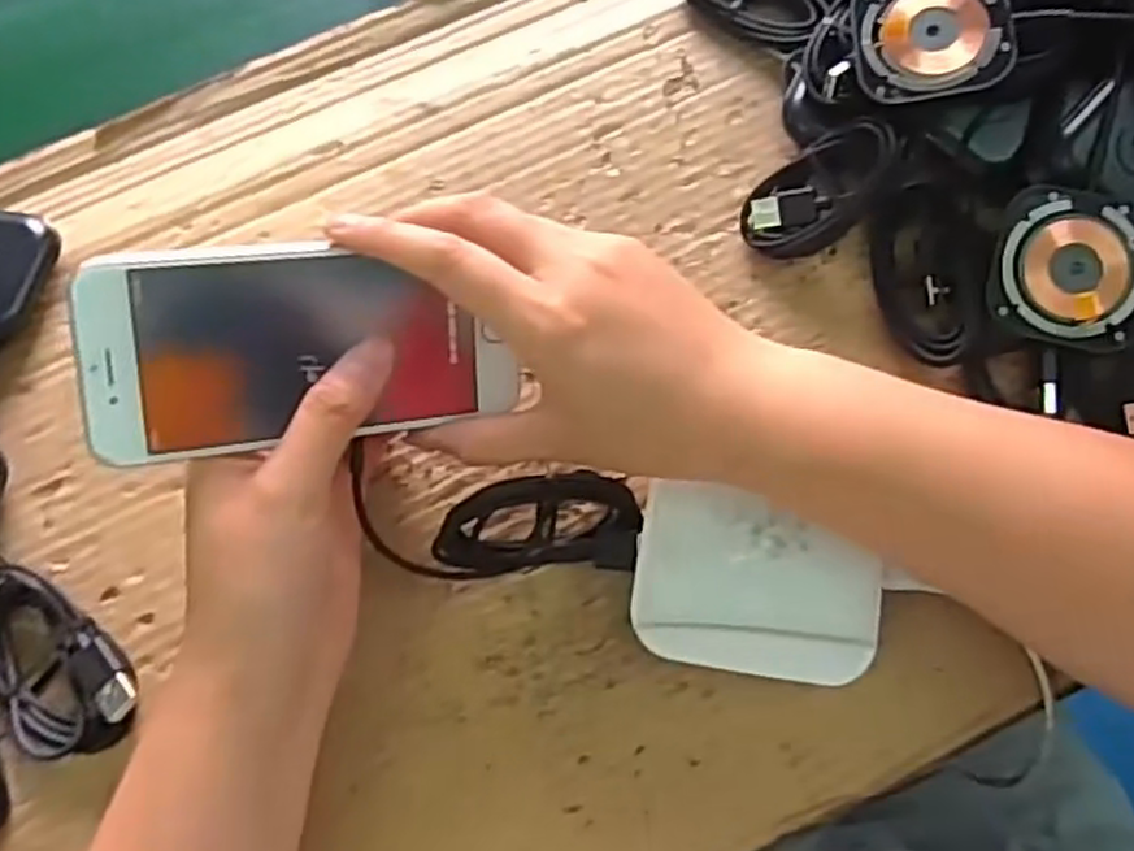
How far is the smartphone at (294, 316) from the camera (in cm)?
31.4
